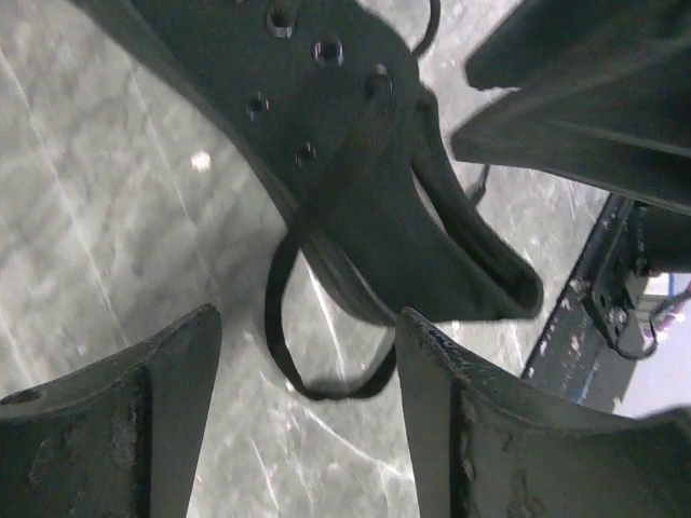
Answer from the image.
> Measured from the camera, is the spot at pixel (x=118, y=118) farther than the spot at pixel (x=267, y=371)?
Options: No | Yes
No
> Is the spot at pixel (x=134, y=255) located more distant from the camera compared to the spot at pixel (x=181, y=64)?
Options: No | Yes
Yes
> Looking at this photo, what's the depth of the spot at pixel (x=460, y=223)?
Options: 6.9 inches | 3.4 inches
6.9 inches
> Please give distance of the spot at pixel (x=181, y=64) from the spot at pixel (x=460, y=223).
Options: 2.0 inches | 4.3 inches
4.3 inches
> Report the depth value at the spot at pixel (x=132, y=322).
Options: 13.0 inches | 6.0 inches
6.0 inches
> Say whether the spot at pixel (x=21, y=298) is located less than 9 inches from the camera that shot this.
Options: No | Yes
Yes
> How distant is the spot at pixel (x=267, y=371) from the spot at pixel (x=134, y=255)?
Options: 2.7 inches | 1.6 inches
2.7 inches
